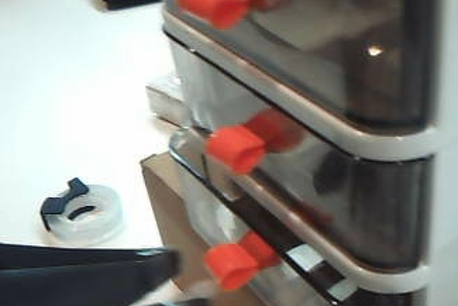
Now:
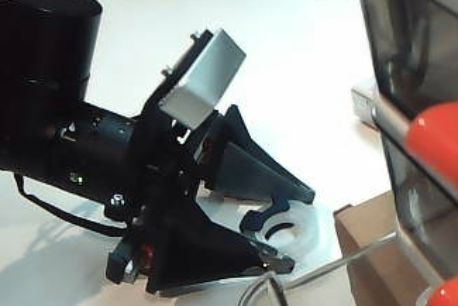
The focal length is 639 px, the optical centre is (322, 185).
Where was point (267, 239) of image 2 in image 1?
[70, 219]
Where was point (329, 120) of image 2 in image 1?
[121, 116]
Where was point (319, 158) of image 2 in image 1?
[114, 148]
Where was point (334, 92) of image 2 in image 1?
[125, 93]
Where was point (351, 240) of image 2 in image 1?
[149, 181]
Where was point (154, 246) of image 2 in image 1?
out of view
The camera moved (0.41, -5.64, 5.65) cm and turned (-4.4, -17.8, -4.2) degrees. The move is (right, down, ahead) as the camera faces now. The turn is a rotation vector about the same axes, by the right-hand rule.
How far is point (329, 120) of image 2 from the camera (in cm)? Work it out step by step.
In image 1: (121, 116)
Lens distortion: small
Corrected for the turn = (121, 116) rotated by (4.4, 17.8, 4.2) degrees = (332, 63)
Shift in y = 63 - 120 = -57 px
Pixels from centre = 63 - 185 = -122 px
Depth = (focal length * move down - pixels from centre * move ahead) / shift = (639 * (-5.64) - (-122) * 5.65) / (-57) = (-3603.96 - (-689.3)) / (-57) = -2914.66 / (-57) = 51.1 cm
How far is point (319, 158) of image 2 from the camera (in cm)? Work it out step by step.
In image 1: (114, 148)
Lens distortion: small
Corrected for the turn = (114, 148) rotated by (4.4, 17.8, 4.2) degrees = (323, 94)
Shift in y = 94 - 158 = -64 px
Pixels from centre = 94 - 185 = -91 px
Depth = (focal length * move down - pixels from centre * move ahead) / shift = (639 * (-5.64) - (-91) * 5.65) / (-64) = (-3603.96 - (-514.15)) / (-64) = -3089.81 / (-64) = 48.3 cm
